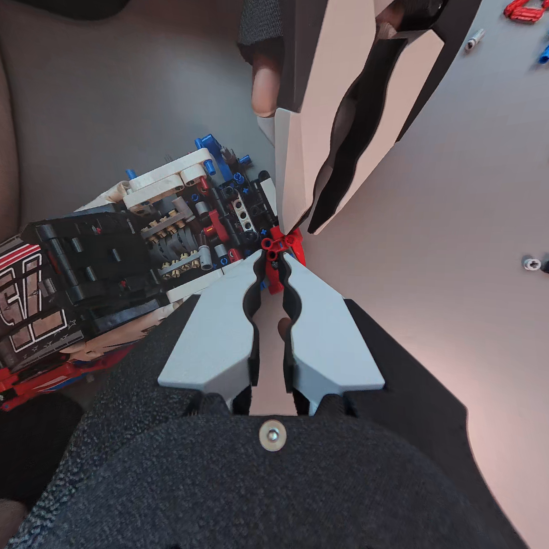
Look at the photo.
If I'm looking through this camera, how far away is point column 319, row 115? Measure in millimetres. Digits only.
94
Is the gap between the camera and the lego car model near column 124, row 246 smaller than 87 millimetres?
no
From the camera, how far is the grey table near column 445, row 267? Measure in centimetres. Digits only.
16.2
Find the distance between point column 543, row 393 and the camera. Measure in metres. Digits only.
0.160
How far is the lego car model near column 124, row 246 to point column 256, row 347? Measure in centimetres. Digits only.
11.3
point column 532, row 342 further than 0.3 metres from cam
no
